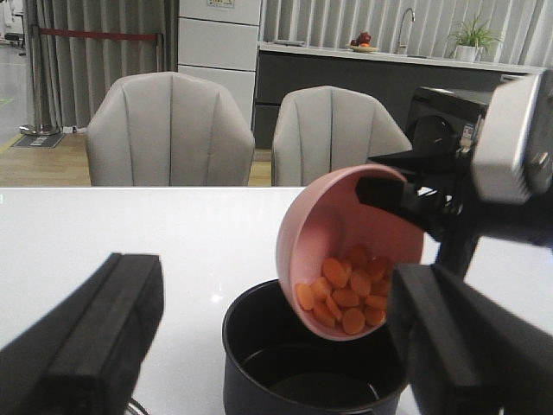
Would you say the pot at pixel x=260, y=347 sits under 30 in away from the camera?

Yes.

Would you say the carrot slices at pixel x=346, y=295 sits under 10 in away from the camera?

No.

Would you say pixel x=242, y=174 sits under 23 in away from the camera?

No.

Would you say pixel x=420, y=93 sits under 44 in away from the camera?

No.

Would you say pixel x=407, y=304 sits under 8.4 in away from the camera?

Yes.

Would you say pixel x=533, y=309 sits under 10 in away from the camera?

No.

